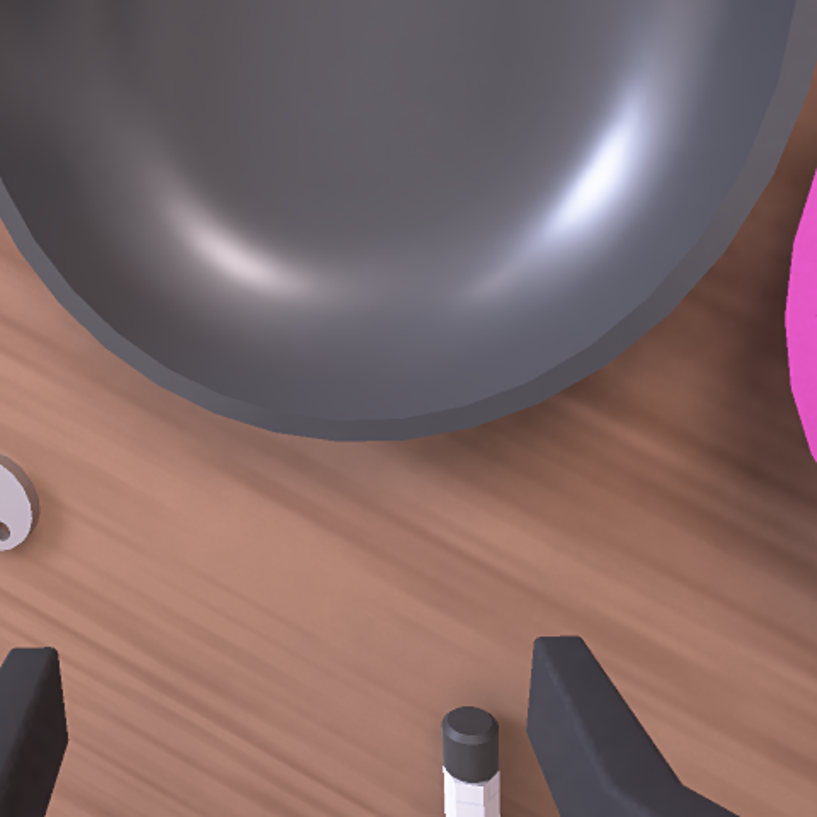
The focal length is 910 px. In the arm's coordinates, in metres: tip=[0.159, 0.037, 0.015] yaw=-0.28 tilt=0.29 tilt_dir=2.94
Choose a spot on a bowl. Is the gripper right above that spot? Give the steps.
Bowl: pixel (375, 186)
Going straight down, the gripper lands at: (348, 567)
Gap right in the picture ≈ 0.004 m
Gap up in the picture ≈ 0.063 m
Picture right, in the arm's axes = (cos(yaw), sin(yaw)) = (cos(-0.28), sin(-0.28)) = (0.961, -0.276)
Picture up, in the arm's axes = (-sin(yaw), cos(yaw)) = (0.276, 0.961)
Move = gap right × picture right + gap up × picture up = 0.004 × (0.961, -0.276) + 0.063 × (0.276, 0.961) = (0.021, 0.059) m
Goal = tip + move = (0.159, 0.037) + (0.021, 0.059) = (0.180, 0.096) m
Length of the move = √(0.021² + 0.059²) = 0.063 m
Lined up (within 0.02 m)? 0.063 ≥ 0.02, so no
